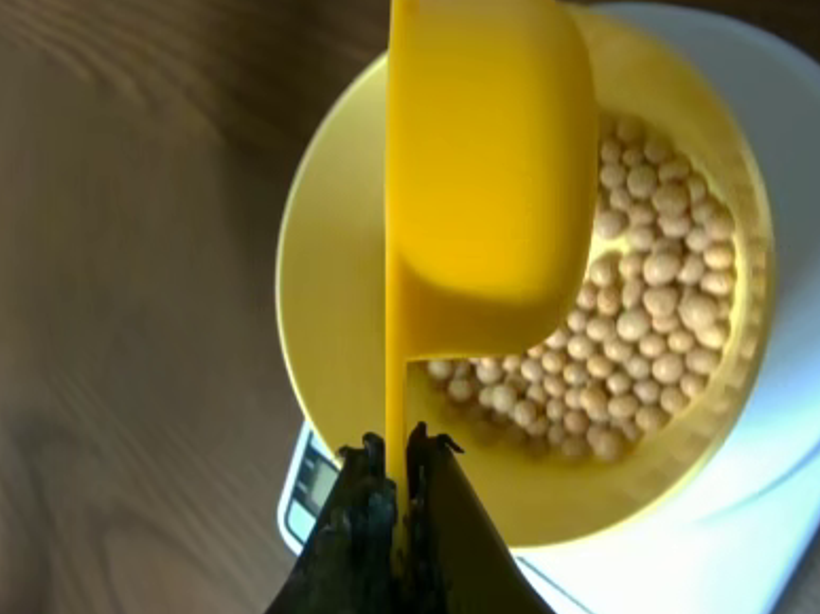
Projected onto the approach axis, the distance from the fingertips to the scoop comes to 2.1 cm.
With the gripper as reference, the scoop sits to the right.
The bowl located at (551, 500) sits 7.3 cm from the gripper's fingertips.
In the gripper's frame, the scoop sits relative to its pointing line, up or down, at 4.9 cm up.
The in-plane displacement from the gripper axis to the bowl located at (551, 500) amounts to 3.8 cm right and 4.2 cm down.
